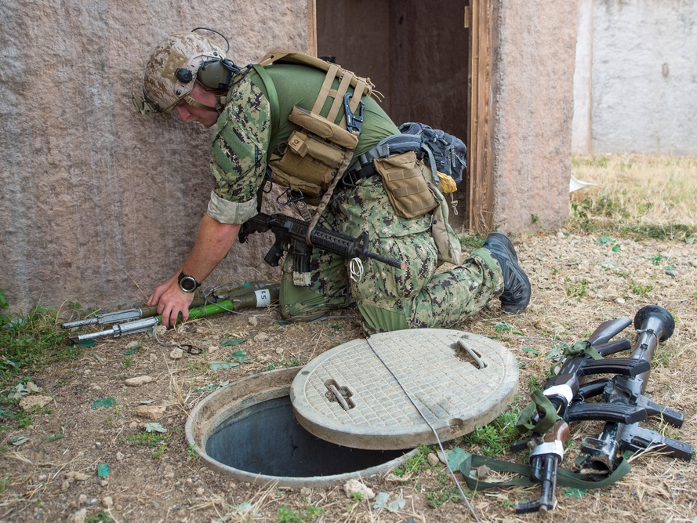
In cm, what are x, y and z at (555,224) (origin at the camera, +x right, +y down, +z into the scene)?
(167, -30, 524)

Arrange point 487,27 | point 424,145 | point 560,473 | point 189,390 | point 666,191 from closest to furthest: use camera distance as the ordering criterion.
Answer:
point 560,473 → point 189,390 → point 424,145 → point 487,27 → point 666,191

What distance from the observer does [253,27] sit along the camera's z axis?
11.7 ft

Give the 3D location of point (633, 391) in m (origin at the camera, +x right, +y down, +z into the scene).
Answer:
(1.05, 0.48, 2.38)

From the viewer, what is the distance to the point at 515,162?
491 cm

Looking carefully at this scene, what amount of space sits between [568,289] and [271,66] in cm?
210

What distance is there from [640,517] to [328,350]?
1441mm

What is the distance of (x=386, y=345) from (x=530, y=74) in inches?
113

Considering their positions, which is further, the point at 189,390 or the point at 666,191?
the point at 666,191

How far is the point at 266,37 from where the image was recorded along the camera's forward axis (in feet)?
11.9

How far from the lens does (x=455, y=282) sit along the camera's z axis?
10.7ft

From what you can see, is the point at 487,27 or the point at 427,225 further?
the point at 487,27

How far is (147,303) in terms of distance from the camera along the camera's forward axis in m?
3.40

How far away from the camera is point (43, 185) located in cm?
314

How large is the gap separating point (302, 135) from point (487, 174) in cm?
223

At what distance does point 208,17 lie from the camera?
11.3 feet

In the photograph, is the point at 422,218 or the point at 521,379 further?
the point at 422,218

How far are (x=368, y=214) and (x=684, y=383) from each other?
156cm

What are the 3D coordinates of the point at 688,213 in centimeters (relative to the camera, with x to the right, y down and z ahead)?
(283, -40, 536)

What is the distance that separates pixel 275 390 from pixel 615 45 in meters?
9.42

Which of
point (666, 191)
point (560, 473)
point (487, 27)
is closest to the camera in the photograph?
point (560, 473)

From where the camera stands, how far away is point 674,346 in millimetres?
2997

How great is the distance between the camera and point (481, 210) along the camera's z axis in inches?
194
